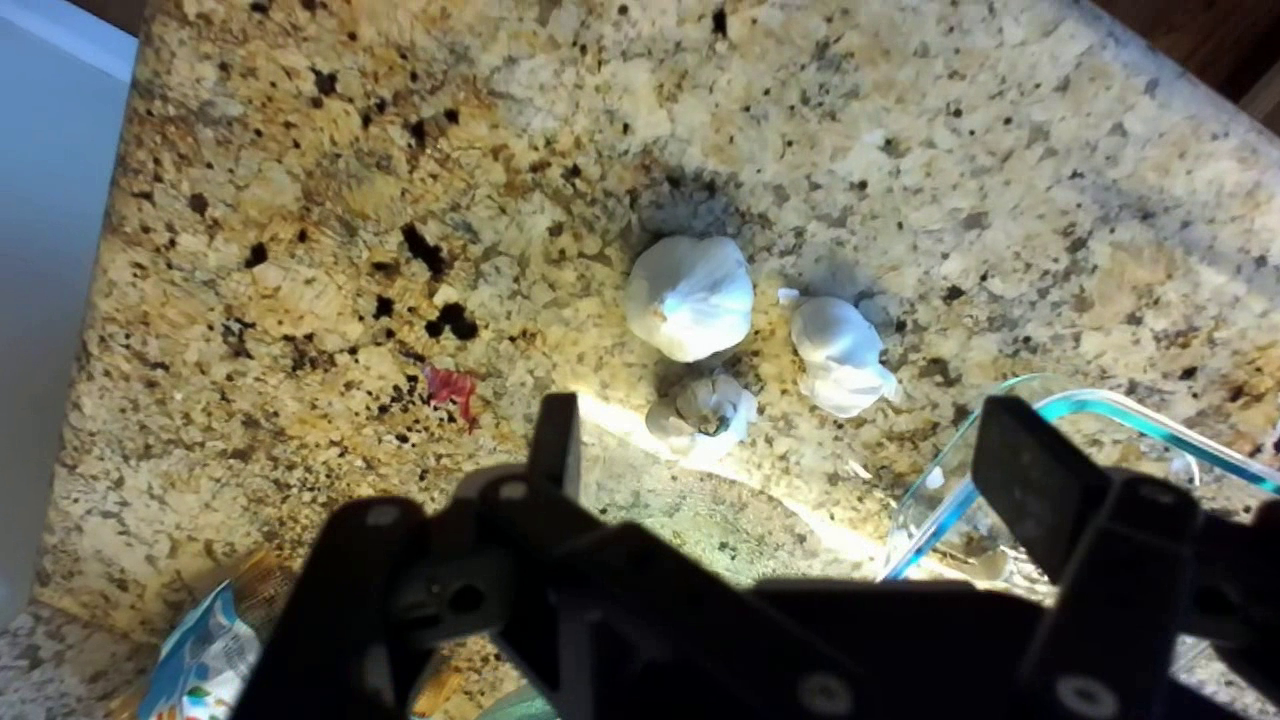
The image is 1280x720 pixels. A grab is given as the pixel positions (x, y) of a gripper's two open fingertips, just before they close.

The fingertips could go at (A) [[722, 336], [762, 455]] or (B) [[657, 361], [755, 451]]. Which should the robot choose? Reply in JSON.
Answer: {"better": "B", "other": "slips"}

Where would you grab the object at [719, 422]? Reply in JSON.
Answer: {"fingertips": [[622, 426], [782, 391]]}

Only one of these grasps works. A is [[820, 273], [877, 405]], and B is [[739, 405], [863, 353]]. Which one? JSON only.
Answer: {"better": "A", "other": "finger_hits_object"}

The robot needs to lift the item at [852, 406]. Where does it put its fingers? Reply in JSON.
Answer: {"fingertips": [[777, 356], [896, 316]]}

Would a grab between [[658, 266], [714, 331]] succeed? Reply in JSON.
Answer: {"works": false, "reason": "too_narrow"}

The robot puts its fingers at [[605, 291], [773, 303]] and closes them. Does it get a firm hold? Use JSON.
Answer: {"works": true}

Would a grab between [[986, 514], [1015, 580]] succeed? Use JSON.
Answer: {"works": true}

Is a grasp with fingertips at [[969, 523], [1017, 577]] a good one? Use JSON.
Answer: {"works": true}

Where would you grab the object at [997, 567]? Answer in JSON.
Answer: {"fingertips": [[980, 579], [1006, 530]]}

